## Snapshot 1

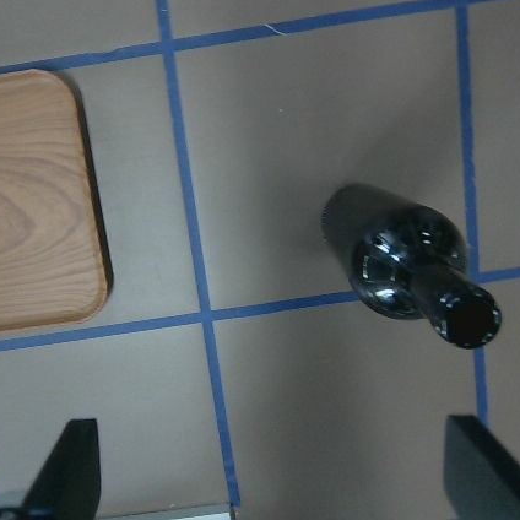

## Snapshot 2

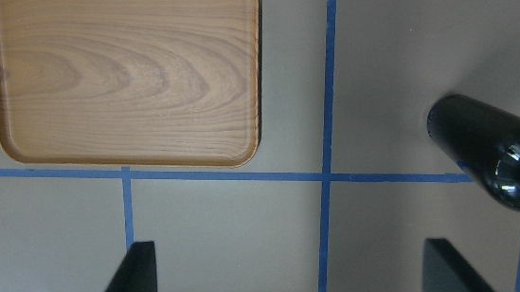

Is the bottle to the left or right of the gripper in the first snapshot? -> Right
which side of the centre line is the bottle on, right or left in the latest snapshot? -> Right
